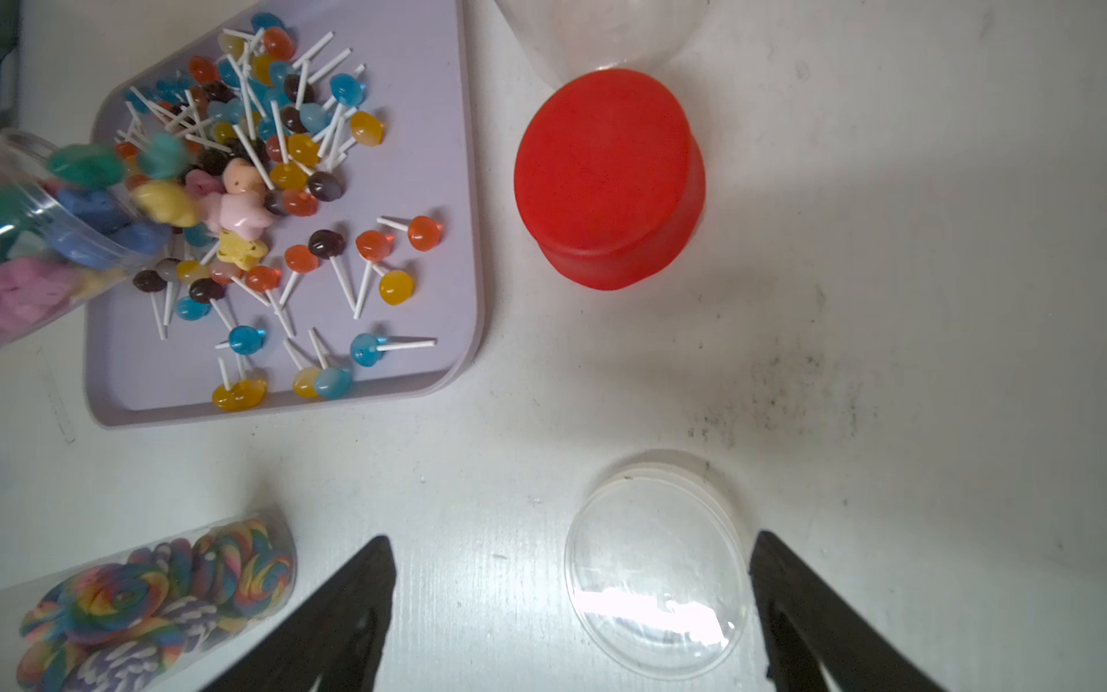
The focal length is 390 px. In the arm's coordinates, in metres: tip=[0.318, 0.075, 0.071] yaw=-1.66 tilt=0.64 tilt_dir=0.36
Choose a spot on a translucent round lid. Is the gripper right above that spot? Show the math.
Translucent round lid: at (655, 556)
Going straight down, the gripper lands at: (612, 494)
Offset right in the image ≈ 0.016 m
Offset up in the image ≈ -0.020 m
Image right, in the arm's axes = (cos(yaw), sin(yaw)) = (cos(-1.66), sin(-1.66)) = (-0.089, -0.996)
Image up, in the arm's axes = (-sin(yaw), cos(yaw)) = (0.996, -0.089)
Move = offset right · image right + offset up · image up = 0.016 · (-0.089, -0.996) + (-0.020) · (0.996, -0.089) = (-0.021, -0.014) m
New position = tip + move = (0.318, 0.075) + (-0.021, -0.014) = (0.297, 0.061) m
Length of the move = √((-0.021)² + (-0.014)²) = 0.025 m
Lined up (within 0.02 m)? 0.025 ≥ 0.02, so no
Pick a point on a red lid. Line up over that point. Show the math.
Red lid: at (609, 164)
Going straight down, the gripper lands at: (612, 494)
Offset right in the image ≈ 0.006 m
Offset up in the image ≈ 0.109 m
Image right, in the arm's axes = (cos(yaw), sin(yaw)) = (cos(-1.66), sin(-1.66)) = (-0.089, -0.996)
Image up, in the arm's axes = (-sin(yaw), cos(yaw)) = (0.996, -0.089)
Move = offset right · image right + offset up · image up = 0.006 · (-0.089, -0.996) + 0.109 · (0.996, -0.089) = (0.108, -0.016) m
New position = tip + move = (0.318, 0.075) + (0.108, -0.016) = (0.426, 0.059) m
Length of the move = √(0.108² + (-0.016)²) = 0.109 m
Lined up already (within 0.02 m)? 0.109 ≥ 0.02, so no
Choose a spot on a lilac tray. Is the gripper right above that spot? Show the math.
Lilac tray: at (151, 380)
Going straight down, the gripper lands at: (612, 494)
Offset right in the image ≈ -0.291 m
Offset up in the image ≈ 0.041 m
Image right, in the arm's axes = (cos(yaw), sin(yaw)) = (cos(-1.66), sin(-1.66)) = (-0.089, -0.996)
Image up, in the arm's axes = (-sin(yaw), cos(yaw)) = (0.996, -0.089)
Move = offset right · image right + offset up · image up = -0.291 · (-0.089, -0.996) + 0.041 · (0.996, -0.089) = (0.067, 0.286) m
New position = tip + move = (0.318, 0.075) + (0.067, 0.286) = (0.385, 0.361) m
Length of the move = √(0.067² + 0.286²) = 0.294 m
Lined up (within 0.02 m)? 0.294 ≥ 0.02, so no
